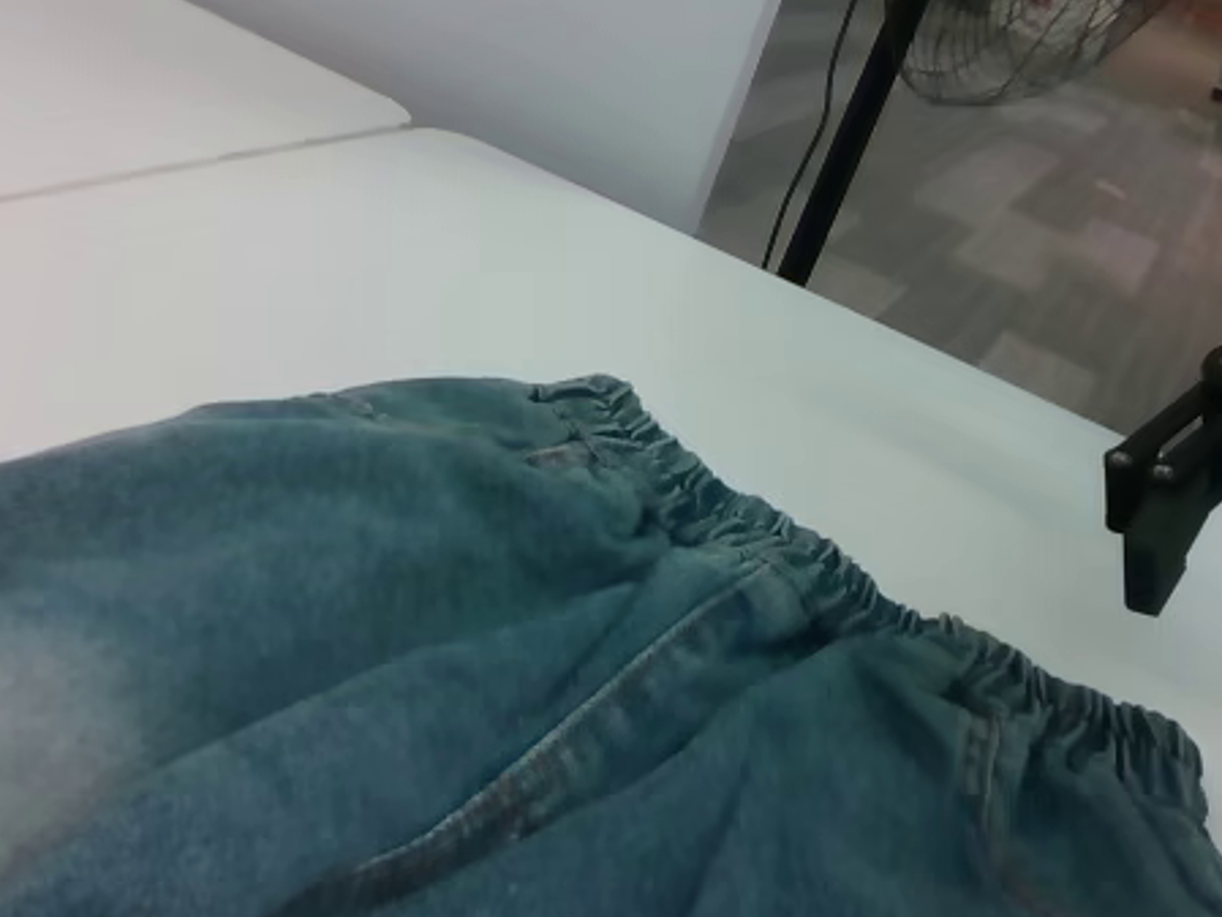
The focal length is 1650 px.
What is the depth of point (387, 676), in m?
0.34
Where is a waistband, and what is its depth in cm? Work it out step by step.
Pixel: (796, 553)
Opposite edges: (535, 390), (1204, 802)
Apparent span = √((1204 − 535)² + (802 − 390)²) = 786 px
True span ≈ 22.3 cm
Distance = focal length × true span / apparent span = 1650 × 22.3 / 786 = 46.8 cm
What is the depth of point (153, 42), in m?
0.81
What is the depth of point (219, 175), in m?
0.68
